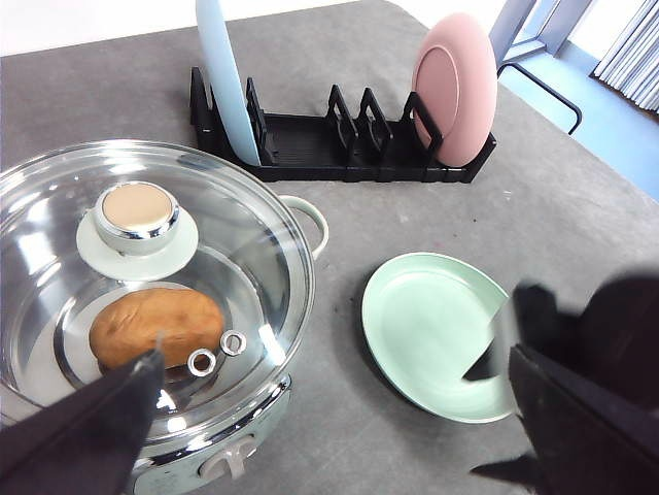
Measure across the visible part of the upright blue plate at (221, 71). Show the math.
Actual span ≈ 2.9 cm
Opposite edges: (212, 86), (239, 79)
Apparent span = √((239 - 212)² + (86 - 79)²) = 28 px
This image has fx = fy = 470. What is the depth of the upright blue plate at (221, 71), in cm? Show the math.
Depth = focal length × actual span / apparent span = 470 × 2.9 / 28 = 48.7 cm
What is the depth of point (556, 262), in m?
0.661
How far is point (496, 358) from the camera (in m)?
0.316
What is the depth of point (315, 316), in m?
0.501
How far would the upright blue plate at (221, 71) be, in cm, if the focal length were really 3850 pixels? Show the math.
Depth = focal length × actual span / apparent span = 3850 × 2.9 / 28 = 398.8 cm
